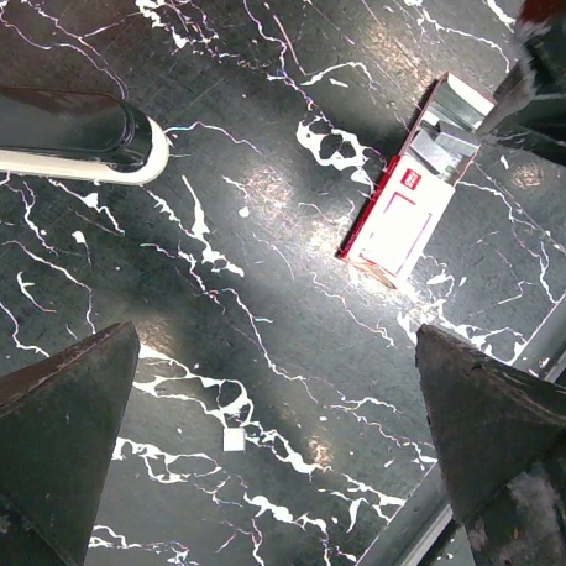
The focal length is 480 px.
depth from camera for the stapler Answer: That's 19.9 centimetres.
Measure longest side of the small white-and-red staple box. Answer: Around 12.0 centimetres long.
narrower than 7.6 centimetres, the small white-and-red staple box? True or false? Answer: True
